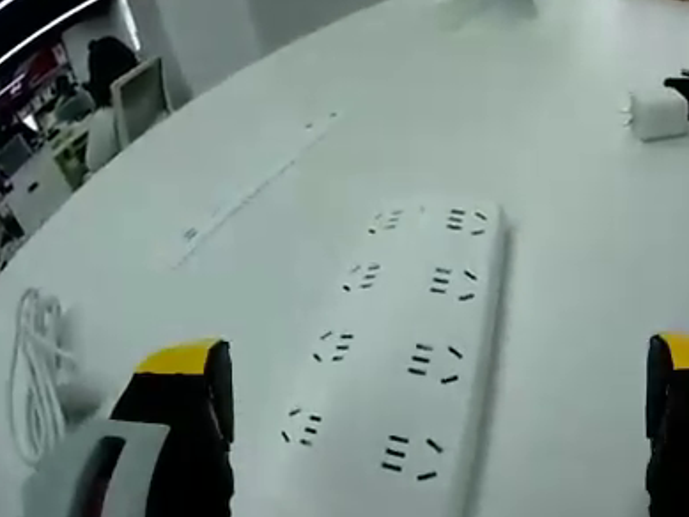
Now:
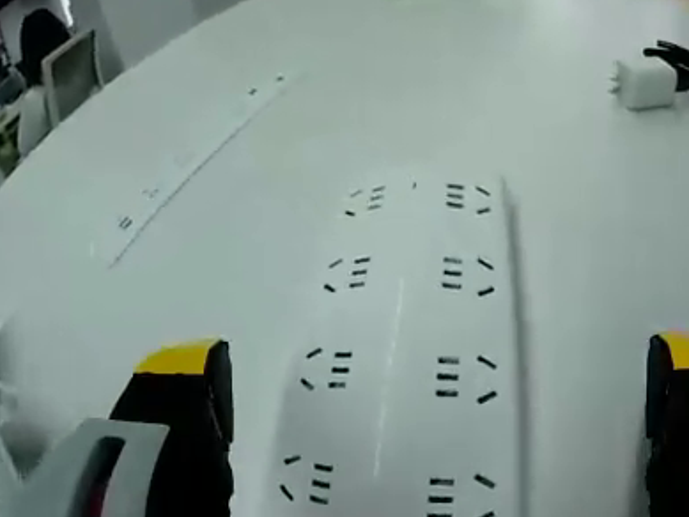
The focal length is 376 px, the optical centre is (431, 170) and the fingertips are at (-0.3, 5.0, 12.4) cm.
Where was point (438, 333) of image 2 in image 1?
[420, 326]
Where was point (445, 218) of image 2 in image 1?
[443, 237]
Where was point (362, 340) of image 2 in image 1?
[362, 327]
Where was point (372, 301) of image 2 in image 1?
[375, 299]
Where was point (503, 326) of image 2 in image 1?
[476, 325]
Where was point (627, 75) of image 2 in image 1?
[638, 107]
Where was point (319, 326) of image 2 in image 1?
[333, 316]
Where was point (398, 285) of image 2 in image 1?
[397, 288]
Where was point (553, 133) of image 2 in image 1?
[564, 164]
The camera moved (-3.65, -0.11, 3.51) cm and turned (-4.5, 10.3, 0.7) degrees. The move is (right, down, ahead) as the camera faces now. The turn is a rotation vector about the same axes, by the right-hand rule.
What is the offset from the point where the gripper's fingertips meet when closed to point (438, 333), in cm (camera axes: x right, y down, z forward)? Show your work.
Match in image 1: (420, 326)
Lens distortion: small
Without the rotation = (420, 326) rotated by (4.5, -10.3, -0.7) degrees = (354, 296)
Shift in x = 354 - 438 = -84 px
Pixels from centre = 354 - 431 = -77 px
Depth = (focal length * move right - pixels from centre * move ahead) / shift = (376 * (-3.65) - (-77) * 3.51) / (-84) = (-1372.4 - (-270.27)) / (-84) = -1102.13 / (-84) = 13.1 cm
Right of the camera ~ 0.2 cm
Down from the camera ~ 6.1 cm
From the fingertips = (right, down, depth) - fingertips = (0.2, 6.1, 13.1) - (-0.3, 5.0, 12.4) = (0.5, 1.1, 0.7) cm
Is that point where the fingertips would close? maybe
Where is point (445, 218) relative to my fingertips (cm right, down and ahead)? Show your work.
Match in image 1: (443, 237)
Lens distortion: small
Without the rotation = (443, 237) rotated by (4.5, -10.3, -0.7) degrees = (376, 208)
Shift in x = 376 - 445 = -69 px
Pixels from centre = 376 - 431 = -55 px
Depth = (focal length * move right - pixels from centre * move ahead) / shift = (376 * (-3.65) - (-55) * 3.51) / (-69) = (-1372.4 - (-193.05)) / (-69) = -1179.35 / (-69) = 17.1 cm
Right of the camera = (x - centre x) * depth / focal length = (445 - 431) * 17.1 / 376 = 0.6 cm
Down from the camera = (y - centre y) * depth / focal length = (218 - 170) * 17.1 / 376 = 2.2 cm
From the fingertips = (right, down, depth) - fingertips = (0.6, 2.2, 17.1) - (-0.3, 5.0, 12.4) = (0.9, -2.8, 4.7) cm
Is that point where the fingertips would close? no
